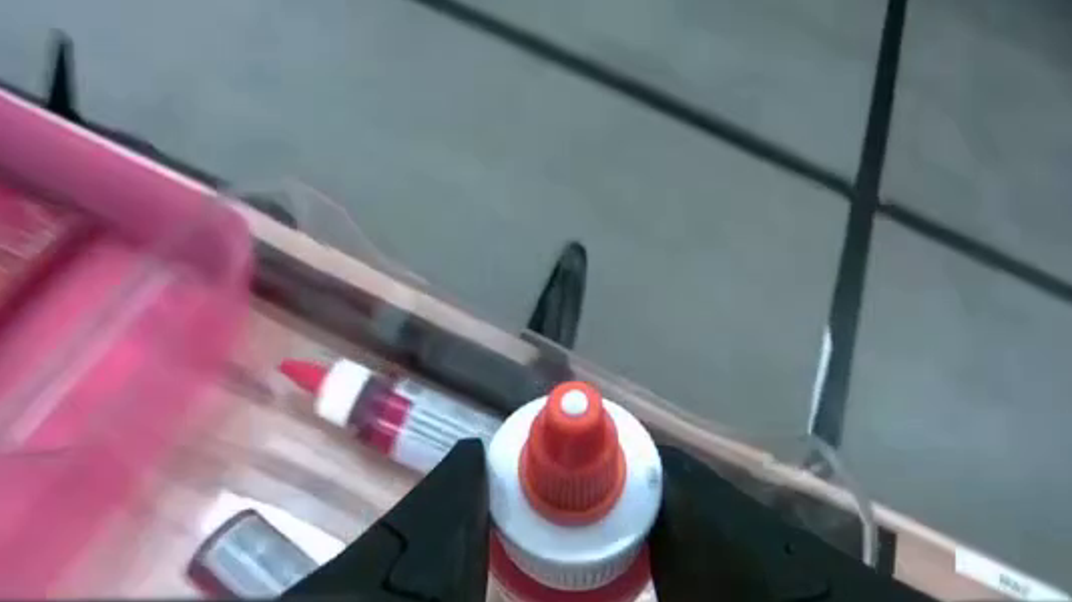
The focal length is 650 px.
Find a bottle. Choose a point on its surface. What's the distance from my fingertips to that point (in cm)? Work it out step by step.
Where the fingertips would meet: pixel (569, 471), depth: about 10.9 cm
Bottle: pixel (406, 418), depth: about 27.3 cm
Forward = object depth - fingertip depth = 27.3 - 10.9 = 16.4 cm
Right of the fingertips: about -5.2 cm
Down from the fingertips: about 0.6 cm
Straight-line distance = sqrt(forward^2 + right^2 + down^2) = sqrt(16.4^2 + (-5.2)^2 + 0.6^2) = 17.2 cm
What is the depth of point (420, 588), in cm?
6.2
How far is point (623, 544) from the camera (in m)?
0.09
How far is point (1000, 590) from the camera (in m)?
0.33
